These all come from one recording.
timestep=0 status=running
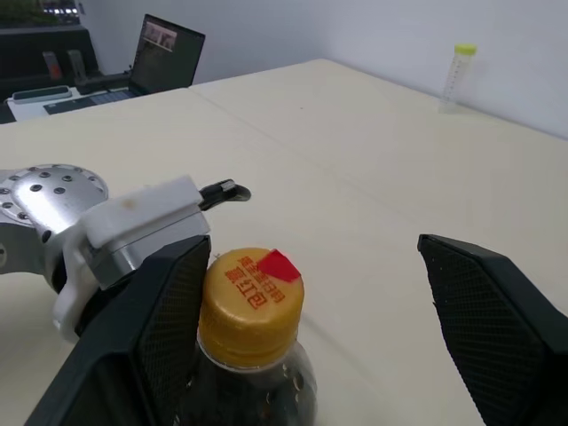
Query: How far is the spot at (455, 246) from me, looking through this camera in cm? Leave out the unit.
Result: 8.6
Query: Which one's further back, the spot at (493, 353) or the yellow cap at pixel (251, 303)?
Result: yellow cap at pixel (251, 303)
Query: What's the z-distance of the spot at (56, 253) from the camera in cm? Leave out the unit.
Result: 18.4
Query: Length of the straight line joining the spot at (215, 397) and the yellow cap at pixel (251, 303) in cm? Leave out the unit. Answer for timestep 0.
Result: 3.5
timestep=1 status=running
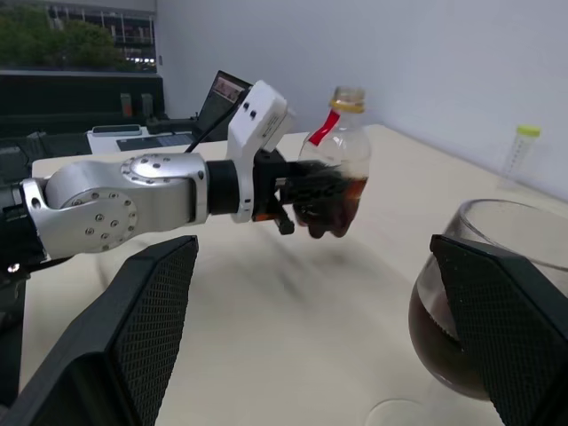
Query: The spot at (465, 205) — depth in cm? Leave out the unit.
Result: 17.5
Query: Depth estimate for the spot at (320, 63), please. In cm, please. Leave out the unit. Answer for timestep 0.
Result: 85.8
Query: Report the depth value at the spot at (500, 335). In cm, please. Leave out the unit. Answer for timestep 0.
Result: 6.7
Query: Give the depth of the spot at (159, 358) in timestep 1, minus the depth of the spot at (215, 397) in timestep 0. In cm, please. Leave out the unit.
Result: -3.0
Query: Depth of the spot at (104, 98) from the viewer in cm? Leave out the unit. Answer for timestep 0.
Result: 97.2
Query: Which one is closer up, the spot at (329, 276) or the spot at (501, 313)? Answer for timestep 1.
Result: spot at (501, 313)
